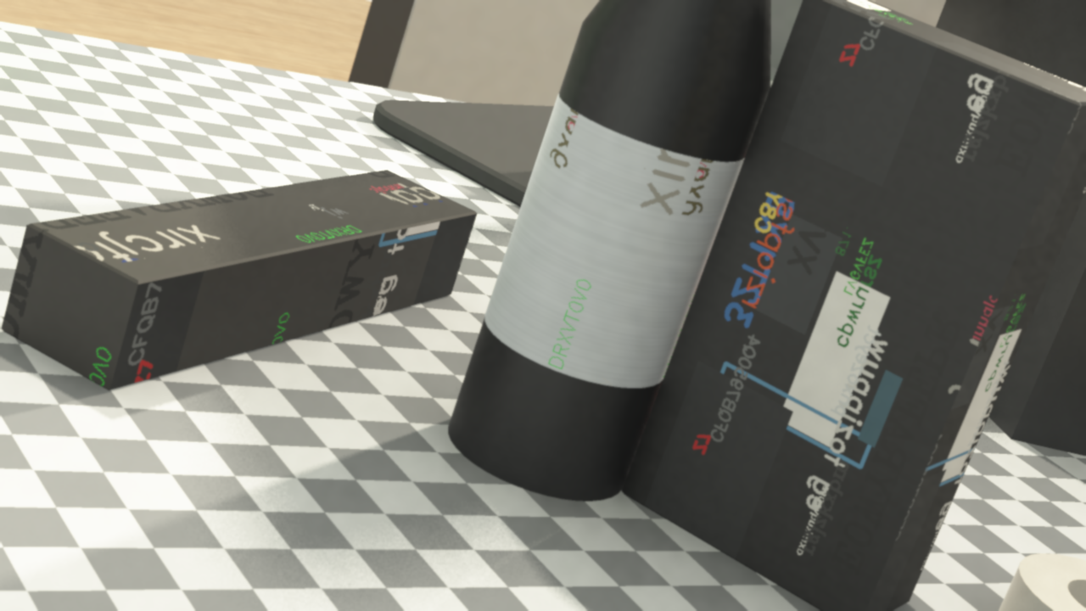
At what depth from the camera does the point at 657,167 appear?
54.7 centimetres

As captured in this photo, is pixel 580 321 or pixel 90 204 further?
pixel 90 204

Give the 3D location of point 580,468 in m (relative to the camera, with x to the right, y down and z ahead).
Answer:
(0.012, 0.050, 0.580)

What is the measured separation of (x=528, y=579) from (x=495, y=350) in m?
0.084

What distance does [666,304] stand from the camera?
1.863ft

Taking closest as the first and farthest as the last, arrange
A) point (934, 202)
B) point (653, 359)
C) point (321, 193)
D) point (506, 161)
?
point (934, 202) → point (653, 359) → point (321, 193) → point (506, 161)

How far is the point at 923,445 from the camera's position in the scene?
0.542m

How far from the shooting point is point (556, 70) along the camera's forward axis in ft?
6.253

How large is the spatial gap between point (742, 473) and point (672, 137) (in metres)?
0.108

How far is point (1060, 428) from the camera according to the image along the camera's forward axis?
0.791 metres

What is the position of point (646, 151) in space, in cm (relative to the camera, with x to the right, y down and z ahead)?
(3.0, -4.5, 54.6)

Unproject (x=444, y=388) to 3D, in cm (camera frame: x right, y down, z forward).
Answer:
(-3.4, 2.8, 63.7)

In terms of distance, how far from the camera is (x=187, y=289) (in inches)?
22.16

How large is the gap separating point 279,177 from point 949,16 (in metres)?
0.343

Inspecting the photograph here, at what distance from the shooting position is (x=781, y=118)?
558mm

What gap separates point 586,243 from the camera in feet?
1.825

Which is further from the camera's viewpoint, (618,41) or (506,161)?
(506,161)

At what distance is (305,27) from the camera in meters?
5.265

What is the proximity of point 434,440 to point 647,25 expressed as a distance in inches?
5.84

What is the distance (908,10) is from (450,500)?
1.307 m

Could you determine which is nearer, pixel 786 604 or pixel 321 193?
pixel 786 604

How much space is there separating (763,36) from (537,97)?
1.376 m

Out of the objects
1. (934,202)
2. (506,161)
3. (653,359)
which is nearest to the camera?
(934,202)
